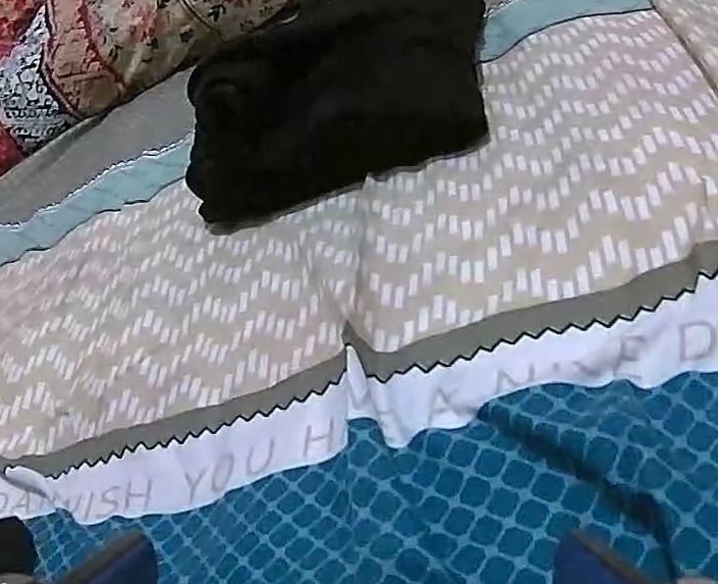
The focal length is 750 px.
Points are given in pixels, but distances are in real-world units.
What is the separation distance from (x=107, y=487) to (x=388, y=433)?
14.6cm

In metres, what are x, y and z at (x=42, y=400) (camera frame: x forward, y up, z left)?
(0.422, -0.062, 0.188)

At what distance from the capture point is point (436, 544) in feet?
0.761

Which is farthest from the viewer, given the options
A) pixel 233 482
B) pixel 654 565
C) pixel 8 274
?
pixel 8 274

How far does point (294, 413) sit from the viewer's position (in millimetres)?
317

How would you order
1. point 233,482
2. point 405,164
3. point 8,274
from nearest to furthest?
point 233,482 → point 405,164 → point 8,274

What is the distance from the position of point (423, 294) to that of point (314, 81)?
0.192 m

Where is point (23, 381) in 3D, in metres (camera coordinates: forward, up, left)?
(0.435, -0.052, 0.207)

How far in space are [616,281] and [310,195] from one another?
0.221 meters

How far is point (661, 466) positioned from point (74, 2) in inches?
33.68

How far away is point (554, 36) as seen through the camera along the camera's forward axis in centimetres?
46.6

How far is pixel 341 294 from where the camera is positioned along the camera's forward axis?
346mm

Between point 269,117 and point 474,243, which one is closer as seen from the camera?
point 474,243

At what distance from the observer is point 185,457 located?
33.1cm

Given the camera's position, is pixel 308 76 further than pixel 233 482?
Yes

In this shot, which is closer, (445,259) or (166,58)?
(445,259)

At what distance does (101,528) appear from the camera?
31.1 centimetres

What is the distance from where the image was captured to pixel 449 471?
25.0 centimetres

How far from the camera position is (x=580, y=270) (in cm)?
30.5

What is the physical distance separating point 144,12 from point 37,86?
14.9cm

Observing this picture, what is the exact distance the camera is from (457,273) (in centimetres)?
34.2

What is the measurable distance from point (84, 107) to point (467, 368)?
0.651m

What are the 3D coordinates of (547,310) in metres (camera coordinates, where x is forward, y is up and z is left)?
(0.295, -0.007, -0.075)
